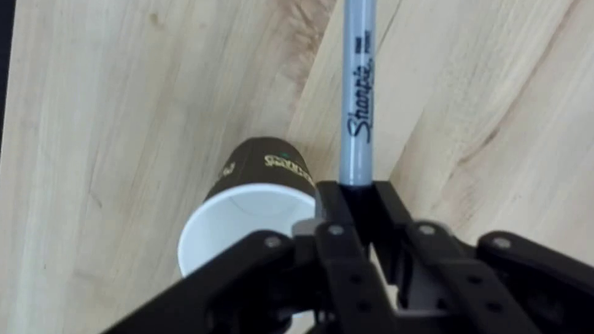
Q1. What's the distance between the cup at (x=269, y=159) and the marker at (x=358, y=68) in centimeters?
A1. 12.7

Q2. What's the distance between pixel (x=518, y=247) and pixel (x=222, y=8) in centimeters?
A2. 23.4

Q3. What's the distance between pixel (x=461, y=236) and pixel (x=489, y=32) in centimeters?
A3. 15.9

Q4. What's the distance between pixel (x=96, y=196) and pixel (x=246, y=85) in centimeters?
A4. 14.7

